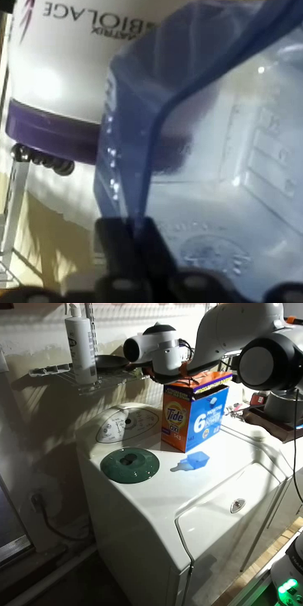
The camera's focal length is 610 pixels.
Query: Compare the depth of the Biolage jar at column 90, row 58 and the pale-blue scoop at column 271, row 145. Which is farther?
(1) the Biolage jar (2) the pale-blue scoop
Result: 1
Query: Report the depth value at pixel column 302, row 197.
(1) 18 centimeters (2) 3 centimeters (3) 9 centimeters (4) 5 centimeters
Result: 1
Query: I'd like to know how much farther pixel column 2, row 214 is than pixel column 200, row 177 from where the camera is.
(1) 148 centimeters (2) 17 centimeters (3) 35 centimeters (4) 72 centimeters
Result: 4
